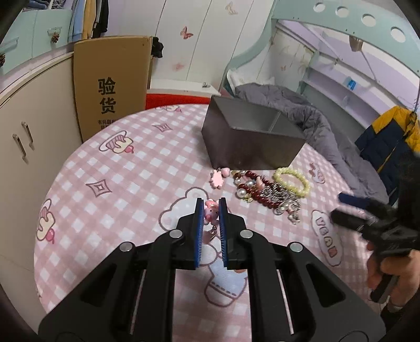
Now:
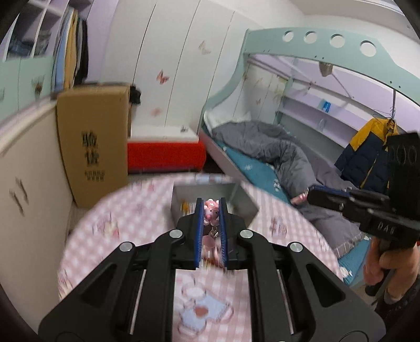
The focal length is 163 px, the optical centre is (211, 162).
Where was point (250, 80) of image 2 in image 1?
[276, 46]
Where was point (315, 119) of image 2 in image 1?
[339, 95]
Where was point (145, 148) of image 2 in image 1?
[164, 100]
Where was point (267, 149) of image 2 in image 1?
[291, 113]
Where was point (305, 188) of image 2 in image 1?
[328, 154]
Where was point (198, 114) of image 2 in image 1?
[221, 72]
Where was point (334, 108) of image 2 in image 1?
[359, 87]
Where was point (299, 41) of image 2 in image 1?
[330, 13]
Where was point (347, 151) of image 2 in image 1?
[369, 132]
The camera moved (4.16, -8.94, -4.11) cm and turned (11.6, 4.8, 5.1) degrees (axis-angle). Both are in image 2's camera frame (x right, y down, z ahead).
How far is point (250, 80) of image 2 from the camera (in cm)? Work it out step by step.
In image 1: (276, 46)
Lens distortion: too large to triangulate
Depth ≈ 170.6 cm
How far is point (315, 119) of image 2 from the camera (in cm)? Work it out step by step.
In image 1: (339, 95)
Lens distortion: too large to triangulate
Depth ≈ 161.7 cm
